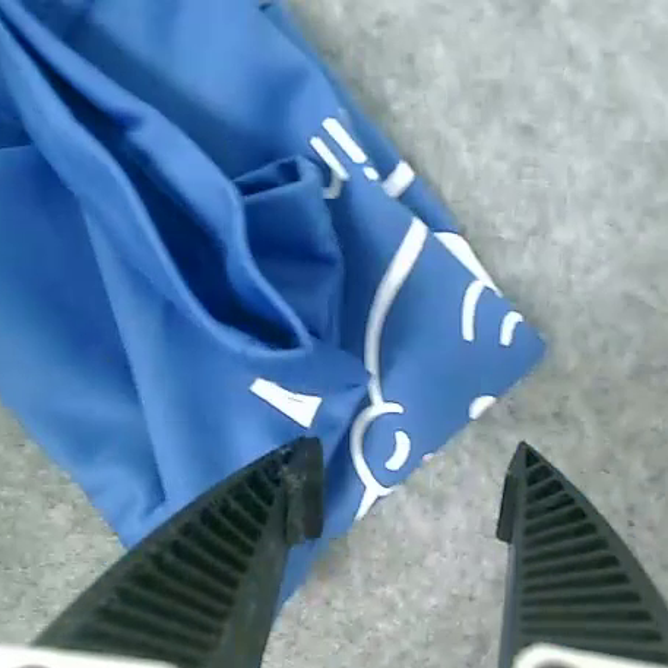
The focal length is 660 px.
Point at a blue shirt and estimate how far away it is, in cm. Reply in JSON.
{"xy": [164, 249], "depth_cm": 15.6}
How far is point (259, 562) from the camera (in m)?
0.099
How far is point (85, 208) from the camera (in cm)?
16.6
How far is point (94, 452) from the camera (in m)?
0.187
